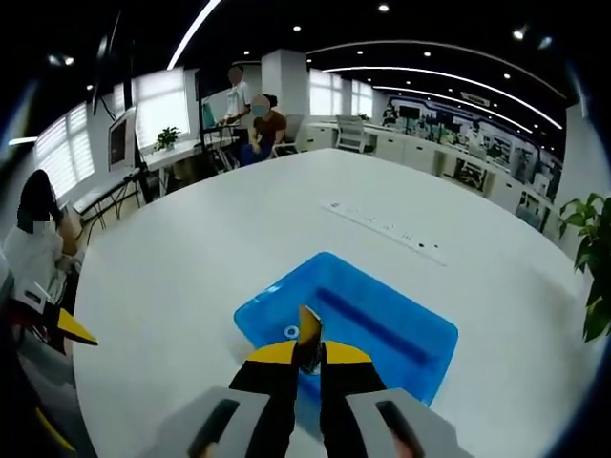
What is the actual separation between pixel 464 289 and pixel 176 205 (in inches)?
25.67

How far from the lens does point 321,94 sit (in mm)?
3675

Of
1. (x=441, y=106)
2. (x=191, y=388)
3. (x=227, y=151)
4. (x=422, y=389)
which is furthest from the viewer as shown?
(x=441, y=106)

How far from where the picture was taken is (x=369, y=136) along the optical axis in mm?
2207

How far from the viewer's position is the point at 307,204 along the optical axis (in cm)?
42.8

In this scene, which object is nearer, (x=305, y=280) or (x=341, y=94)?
(x=305, y=280)

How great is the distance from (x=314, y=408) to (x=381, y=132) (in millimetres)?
2566

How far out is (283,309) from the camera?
0.200 metres

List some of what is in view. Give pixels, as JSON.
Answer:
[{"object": "tiny ring", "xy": [291, 332]}]

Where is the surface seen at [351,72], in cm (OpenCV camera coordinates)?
(109.9, -426.1, 370.4)

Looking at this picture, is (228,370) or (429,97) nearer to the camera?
(228,370)

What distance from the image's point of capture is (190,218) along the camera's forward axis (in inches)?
15.41

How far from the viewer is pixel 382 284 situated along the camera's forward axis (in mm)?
180

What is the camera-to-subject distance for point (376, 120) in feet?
15.252

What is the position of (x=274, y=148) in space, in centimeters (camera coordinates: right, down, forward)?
(-32.3, -88.5, 176.5)

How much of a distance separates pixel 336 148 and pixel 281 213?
245.4 cm

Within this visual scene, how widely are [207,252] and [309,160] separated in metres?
0.568

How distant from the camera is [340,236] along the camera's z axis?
1.101ft
